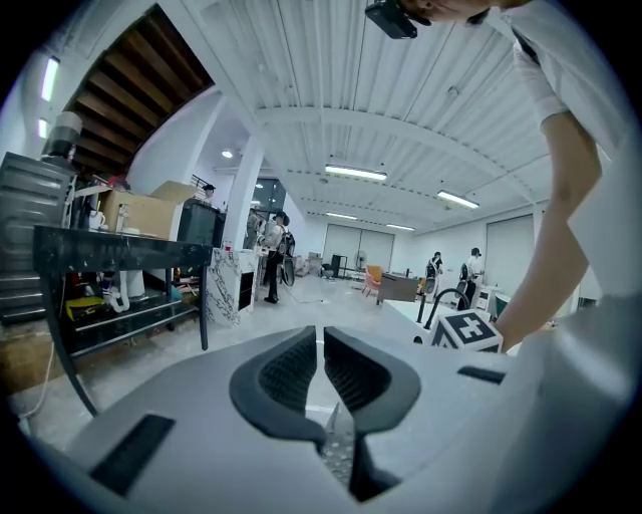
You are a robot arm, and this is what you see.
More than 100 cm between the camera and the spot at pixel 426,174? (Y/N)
Y.

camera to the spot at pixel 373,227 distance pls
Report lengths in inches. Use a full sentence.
From the lens, the spot at pixel 373,227 is about 215.1 in away.

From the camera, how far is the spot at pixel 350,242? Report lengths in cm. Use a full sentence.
The camera is separated from the spot at pixel 350,242 by 554.9 cm.

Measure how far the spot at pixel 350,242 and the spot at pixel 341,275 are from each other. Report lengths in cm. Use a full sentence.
The straight-line distance between the spot at pixel 350,242 and the spot at pixel 341,275 is 128.7 cm.

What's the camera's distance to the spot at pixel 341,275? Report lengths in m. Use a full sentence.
The spot at pixel 341,275 is at a depth of 5.574 m.

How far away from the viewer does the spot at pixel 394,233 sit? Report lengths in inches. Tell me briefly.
The depth of the spot at pixel 394,233 is 216.9 in.

